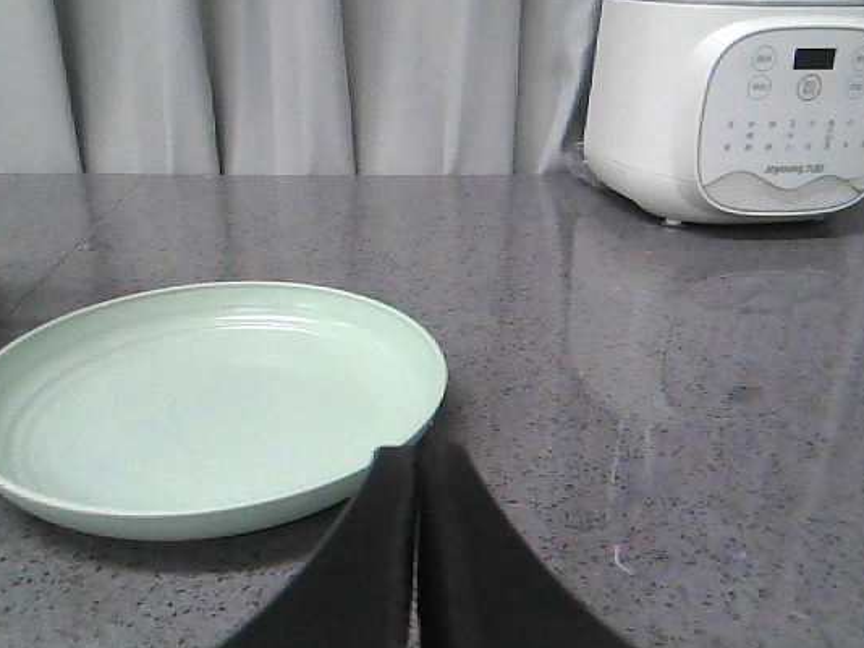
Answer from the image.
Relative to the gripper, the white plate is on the left.
